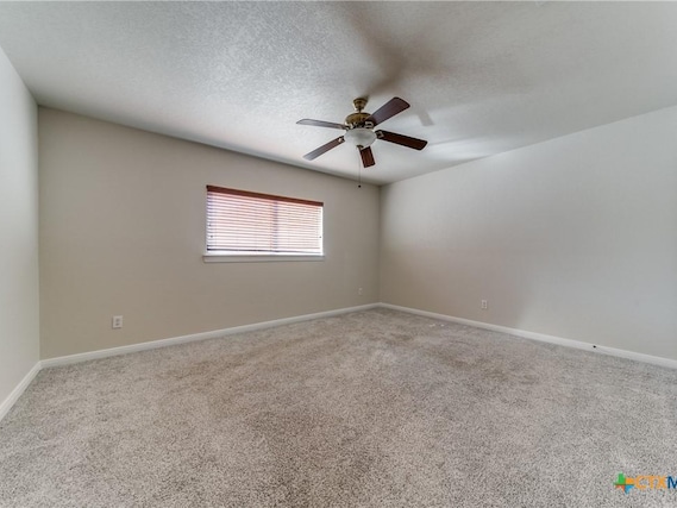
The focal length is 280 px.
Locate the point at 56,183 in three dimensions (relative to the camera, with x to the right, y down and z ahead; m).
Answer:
(-2.54, -0.63, 2.47)

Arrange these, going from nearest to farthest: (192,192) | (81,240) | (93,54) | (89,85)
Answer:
1. (93,54)
2. (89,85)
3. (81,240)
4. (192,192)

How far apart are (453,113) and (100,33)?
2.63 m

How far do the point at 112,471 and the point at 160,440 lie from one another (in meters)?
0.23

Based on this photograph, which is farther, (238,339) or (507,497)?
(238,339)

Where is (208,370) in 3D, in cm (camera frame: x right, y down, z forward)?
(-113, 101, 241)

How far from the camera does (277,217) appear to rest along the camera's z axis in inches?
155

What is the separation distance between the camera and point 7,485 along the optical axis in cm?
120

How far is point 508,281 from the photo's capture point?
11.7 feet

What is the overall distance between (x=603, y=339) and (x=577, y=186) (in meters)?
1.60

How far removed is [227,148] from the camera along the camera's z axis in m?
3.35

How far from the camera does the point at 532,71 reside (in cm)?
200

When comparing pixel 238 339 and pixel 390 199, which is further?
pixel 390 199

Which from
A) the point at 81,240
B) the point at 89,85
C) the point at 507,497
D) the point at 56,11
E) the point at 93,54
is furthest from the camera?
the point at 81,240

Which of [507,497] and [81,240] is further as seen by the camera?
[81,240]

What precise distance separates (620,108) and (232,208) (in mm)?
4036

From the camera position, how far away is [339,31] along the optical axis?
162cm

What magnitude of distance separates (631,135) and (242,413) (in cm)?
412

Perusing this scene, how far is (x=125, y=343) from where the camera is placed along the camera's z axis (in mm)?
2775

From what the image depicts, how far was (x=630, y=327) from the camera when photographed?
107 inches

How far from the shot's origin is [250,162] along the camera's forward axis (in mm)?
3615

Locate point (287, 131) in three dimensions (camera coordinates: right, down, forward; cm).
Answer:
(-54, -127, 289)

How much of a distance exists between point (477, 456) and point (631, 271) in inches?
102
